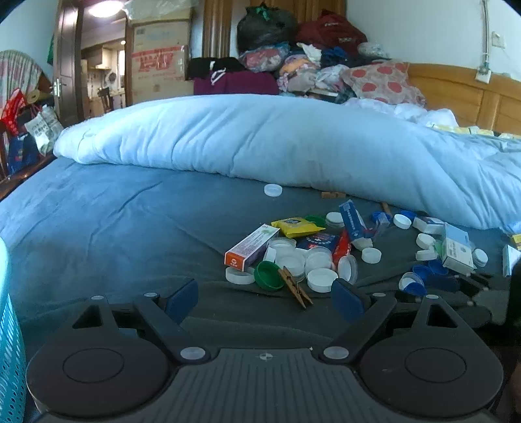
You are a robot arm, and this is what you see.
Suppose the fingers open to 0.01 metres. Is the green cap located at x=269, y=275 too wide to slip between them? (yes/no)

yes

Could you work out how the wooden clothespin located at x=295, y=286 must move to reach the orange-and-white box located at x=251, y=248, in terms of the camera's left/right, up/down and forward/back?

left: 0.06 metres, up: 0.04 metres and forward: 0.04 metres

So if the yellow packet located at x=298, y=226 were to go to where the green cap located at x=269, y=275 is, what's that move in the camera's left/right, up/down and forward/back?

left: 0.05 metres, down: 0.06 metres and back: 0.08 metres

